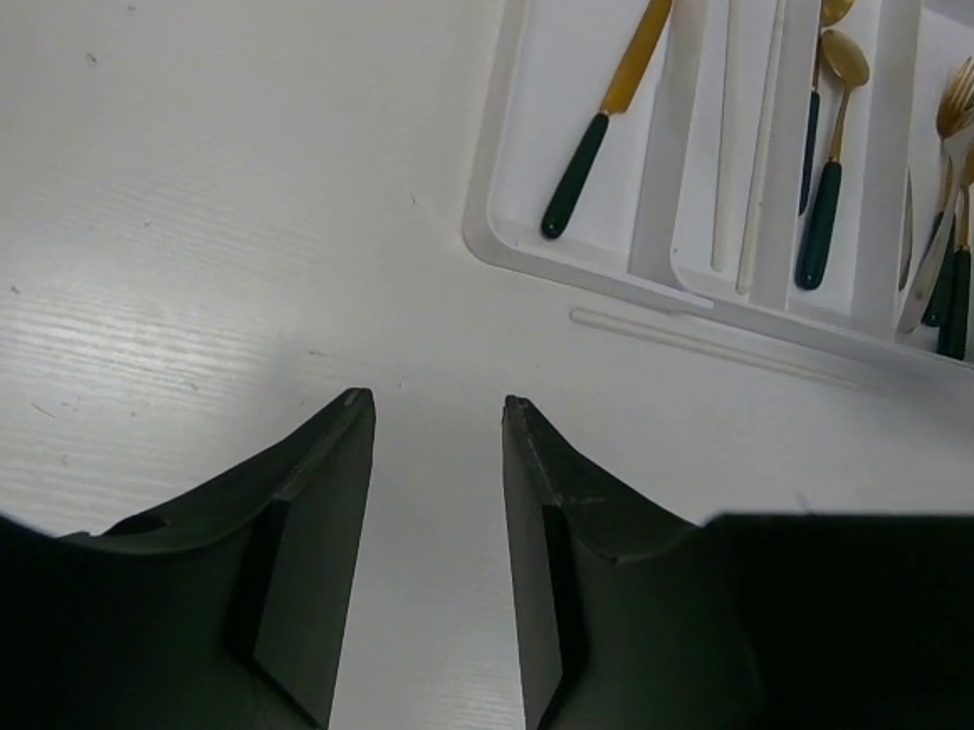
Checking alignment with the gold spoon seen at <842, 54>: does the arm go left or right? Reply in plain English.
Answer:
Right, as far as I can tell.
Would the gripper still be short of the white tray seen at <637, 239> after advancing 500 mm in the direction it points? Yes or no?
Answer:
No.
Need the left-right offset of the knife seen at <637, 57> wrt the fingertips. In millimeters, please. Reply in plain English.
Answer:
From here, 109 mm right.
Estimate how far the white tray seen at <637, 239> sits to the left or right of the gripper tips. In millimeters, please. Reply in plain English.
Answer:
It comes to 107 mm right.
